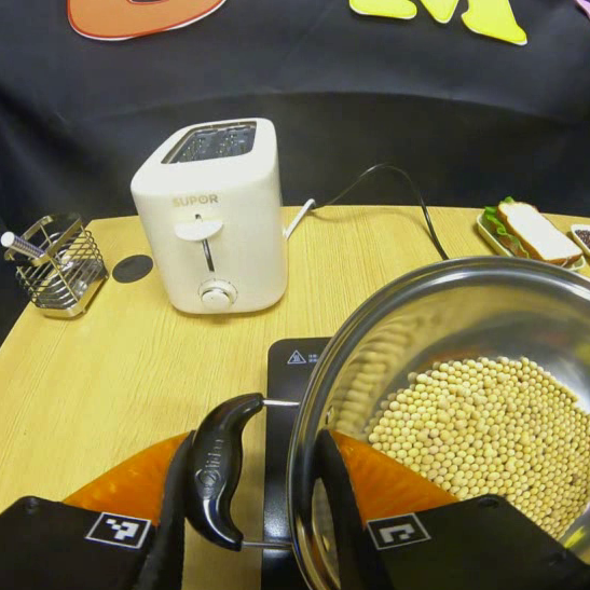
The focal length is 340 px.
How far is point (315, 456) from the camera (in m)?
0.12
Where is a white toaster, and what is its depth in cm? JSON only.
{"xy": [208, 189], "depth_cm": 22.9}
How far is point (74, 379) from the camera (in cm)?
27.0
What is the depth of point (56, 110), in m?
0.40
